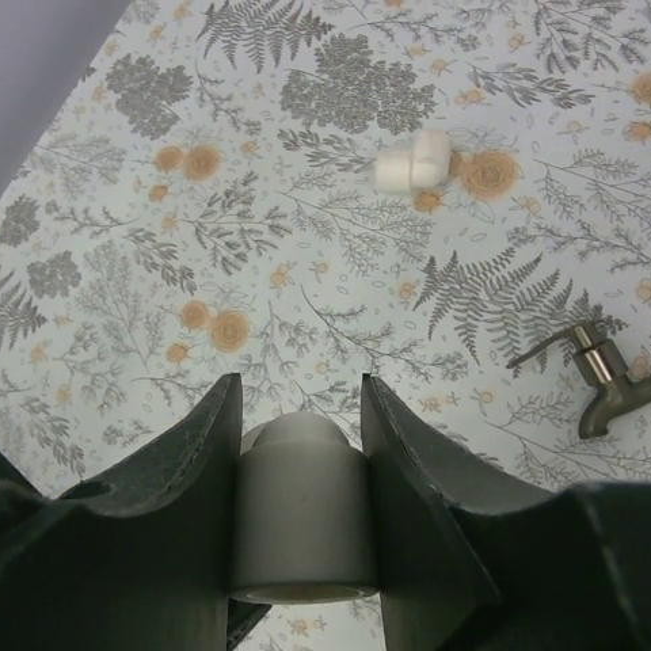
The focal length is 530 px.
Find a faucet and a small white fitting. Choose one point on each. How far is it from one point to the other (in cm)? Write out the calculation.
Faucet: at (598, 358), depth ≈ 37.0 cm
Small white fitting: at (419, 168), depth ≈ 43.4 cm
Offset across the image ≈ 18.9 cm
Depth offset = 43.4 − 37.0 = 6.4 cm
Total distance = √(offset across the image² + depth offset²) = √(18.9² + 6.4²) = 20.0 cm
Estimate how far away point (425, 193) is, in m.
0.46
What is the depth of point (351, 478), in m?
0.12
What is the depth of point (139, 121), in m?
0.58
